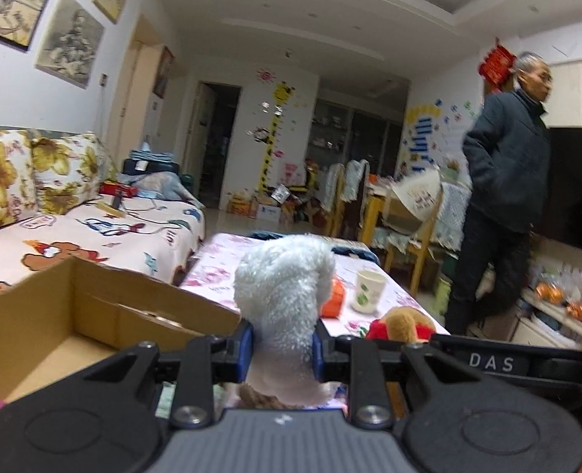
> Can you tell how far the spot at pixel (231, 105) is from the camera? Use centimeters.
440.4 cm.
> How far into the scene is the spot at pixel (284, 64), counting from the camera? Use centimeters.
365.7 cm.
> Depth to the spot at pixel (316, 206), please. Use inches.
164.9 in.
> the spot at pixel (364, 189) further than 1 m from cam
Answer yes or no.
Yes.
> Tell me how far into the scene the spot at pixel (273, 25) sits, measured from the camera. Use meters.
2.576 m.
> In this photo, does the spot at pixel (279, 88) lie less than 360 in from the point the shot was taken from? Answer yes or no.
Yes.
